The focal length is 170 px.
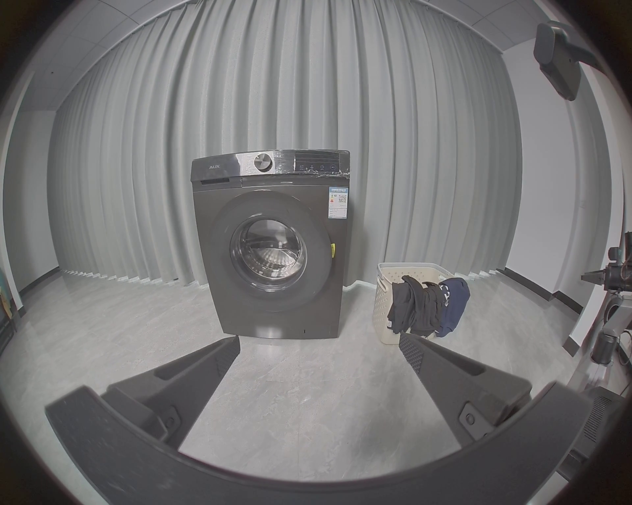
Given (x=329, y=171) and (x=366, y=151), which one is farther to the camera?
(x=366, y=151)

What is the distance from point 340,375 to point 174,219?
57.12 inches

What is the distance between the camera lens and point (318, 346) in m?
0.759

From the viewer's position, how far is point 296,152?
51.8 cm

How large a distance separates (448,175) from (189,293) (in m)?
2.208

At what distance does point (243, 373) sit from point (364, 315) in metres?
0.722

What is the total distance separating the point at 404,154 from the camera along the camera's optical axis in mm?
1009

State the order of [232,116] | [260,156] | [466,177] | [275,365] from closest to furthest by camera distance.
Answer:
1. [260,156]
2. [275,365]
3. [232,116]
4. [466,177]

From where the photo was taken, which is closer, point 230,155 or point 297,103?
point 230,155

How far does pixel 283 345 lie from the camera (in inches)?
29.81

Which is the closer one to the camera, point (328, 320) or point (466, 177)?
point (328, 320)

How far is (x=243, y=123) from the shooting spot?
899 millimetres

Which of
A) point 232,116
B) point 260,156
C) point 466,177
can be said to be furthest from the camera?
point 466,177

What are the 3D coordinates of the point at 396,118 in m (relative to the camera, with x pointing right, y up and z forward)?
(0.564, 0.936, 0.936)

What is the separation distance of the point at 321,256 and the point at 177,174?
123.4 centimetres

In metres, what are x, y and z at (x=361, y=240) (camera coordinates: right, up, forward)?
(0.338, 0.083, 1.227)

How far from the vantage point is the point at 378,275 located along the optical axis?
0.796 m

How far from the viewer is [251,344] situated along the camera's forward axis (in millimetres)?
746

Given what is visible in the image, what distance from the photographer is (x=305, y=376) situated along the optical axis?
1.967 feet

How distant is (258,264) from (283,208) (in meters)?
0.315

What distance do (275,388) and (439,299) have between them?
0.746 meters

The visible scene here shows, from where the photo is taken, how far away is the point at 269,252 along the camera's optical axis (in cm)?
71.4

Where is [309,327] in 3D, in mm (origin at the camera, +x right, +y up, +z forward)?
(-28, -349, 748)
